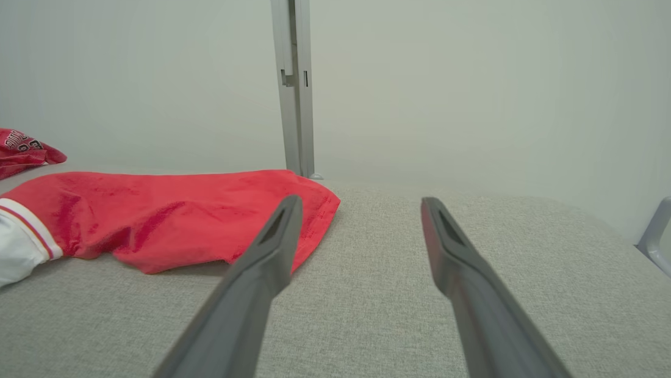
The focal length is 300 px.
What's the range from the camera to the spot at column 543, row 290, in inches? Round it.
Its depth is about 11 in.
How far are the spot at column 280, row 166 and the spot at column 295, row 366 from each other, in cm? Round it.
roughly 64 cm
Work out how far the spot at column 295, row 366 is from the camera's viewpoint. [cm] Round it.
I'd say 22 cm.
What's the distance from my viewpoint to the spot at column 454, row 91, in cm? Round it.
The depth is 67 cm.
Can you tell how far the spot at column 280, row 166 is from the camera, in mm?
I'd say 816 mm.
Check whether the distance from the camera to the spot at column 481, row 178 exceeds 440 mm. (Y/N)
Y.
